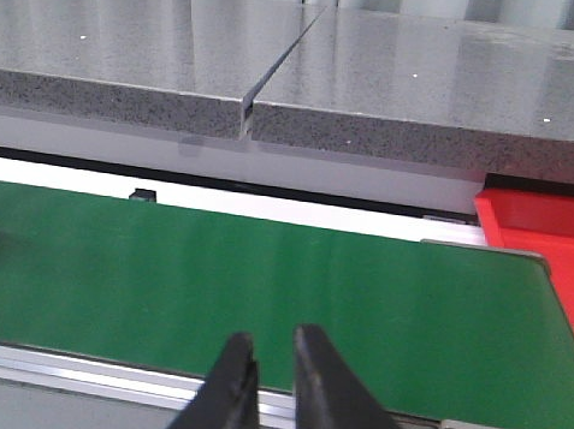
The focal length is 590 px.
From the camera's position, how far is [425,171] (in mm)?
544

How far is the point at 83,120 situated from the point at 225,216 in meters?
0.262

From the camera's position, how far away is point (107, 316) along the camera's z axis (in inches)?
11.34

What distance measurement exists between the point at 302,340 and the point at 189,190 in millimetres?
476

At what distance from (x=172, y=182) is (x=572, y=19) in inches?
32.96

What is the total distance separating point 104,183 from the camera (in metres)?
0.569

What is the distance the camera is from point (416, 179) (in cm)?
55.1

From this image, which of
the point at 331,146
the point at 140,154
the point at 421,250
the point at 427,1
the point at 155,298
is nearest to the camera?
the point at 155,298

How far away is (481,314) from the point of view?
0.319 meters

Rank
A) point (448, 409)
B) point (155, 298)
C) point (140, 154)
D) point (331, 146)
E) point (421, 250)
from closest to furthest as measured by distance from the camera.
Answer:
1. point (448, 409)
2. point (155, 298)
3. point (421, 250)
4. point (331, 146)
5. point (140, 154)

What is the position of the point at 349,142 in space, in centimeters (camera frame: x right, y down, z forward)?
(5.6, -6.5, 53.1)

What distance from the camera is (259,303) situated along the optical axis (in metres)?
0.310

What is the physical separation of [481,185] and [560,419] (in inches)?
12.26

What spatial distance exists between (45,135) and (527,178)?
0.462 meters

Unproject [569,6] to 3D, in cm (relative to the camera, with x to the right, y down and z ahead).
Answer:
(48.8, -36.0, 104.7)

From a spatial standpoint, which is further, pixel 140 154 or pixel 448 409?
pixel 140 154

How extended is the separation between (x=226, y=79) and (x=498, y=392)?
406 millimetres

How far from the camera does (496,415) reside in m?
0.257

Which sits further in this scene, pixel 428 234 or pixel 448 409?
pixel 428 234

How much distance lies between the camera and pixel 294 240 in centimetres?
36.7

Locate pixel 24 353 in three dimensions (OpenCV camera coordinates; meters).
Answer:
(-0.118, 0.063, 0.266)

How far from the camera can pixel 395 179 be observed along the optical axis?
0.555 meters
